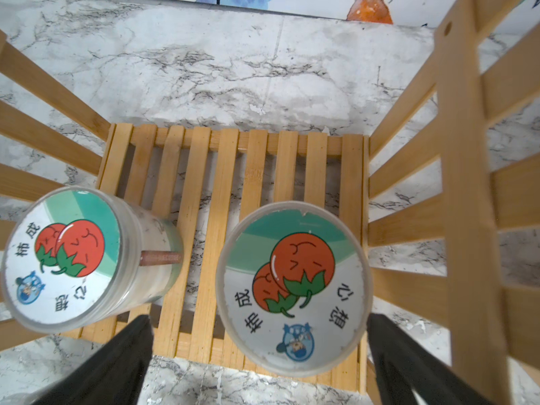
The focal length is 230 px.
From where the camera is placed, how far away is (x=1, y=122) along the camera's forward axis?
0.486 ft

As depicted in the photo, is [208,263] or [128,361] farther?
[208,263]

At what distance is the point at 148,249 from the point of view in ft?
0.505

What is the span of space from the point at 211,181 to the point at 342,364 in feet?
0.644

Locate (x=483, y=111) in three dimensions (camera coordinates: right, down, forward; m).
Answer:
(0.085, -0.034, 0.097)

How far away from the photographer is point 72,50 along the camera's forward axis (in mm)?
295

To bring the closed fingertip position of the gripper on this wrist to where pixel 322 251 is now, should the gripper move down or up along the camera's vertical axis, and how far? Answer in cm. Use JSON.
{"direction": "up", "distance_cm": 2.6}

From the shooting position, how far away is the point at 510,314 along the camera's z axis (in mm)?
80

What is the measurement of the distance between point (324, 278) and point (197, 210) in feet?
0.481

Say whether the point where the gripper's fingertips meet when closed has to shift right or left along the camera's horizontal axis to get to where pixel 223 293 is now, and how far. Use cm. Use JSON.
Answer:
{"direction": "left", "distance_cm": 1.9}

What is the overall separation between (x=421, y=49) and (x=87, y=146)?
1.348 ft

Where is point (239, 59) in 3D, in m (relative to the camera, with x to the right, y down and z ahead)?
(-0.039, -0.167, 0.280)

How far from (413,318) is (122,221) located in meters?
0.251

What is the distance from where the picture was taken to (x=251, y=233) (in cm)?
12.8

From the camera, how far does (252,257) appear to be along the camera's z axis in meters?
0.126

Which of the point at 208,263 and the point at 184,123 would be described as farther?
the point at 184,123

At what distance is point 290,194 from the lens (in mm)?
225

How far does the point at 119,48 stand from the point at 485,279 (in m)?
0.412

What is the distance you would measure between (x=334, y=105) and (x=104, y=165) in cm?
26.4

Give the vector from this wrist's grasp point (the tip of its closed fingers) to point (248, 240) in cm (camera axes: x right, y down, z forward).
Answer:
(-0.6, -3.0, 3.2)

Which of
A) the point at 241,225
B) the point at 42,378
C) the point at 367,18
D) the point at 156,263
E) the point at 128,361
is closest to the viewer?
the point at 128,361

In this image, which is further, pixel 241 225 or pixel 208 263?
pixel 208 263

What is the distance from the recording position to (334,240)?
0.126 metres

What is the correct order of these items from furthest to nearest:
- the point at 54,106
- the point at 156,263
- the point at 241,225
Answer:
the point at 54,106, the point at 156,263, the point at 241,225

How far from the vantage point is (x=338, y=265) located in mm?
123

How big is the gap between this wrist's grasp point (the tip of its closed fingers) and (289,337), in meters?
0.030

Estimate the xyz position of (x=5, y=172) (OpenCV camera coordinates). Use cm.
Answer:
(-19.4, -2.0, 15.2)
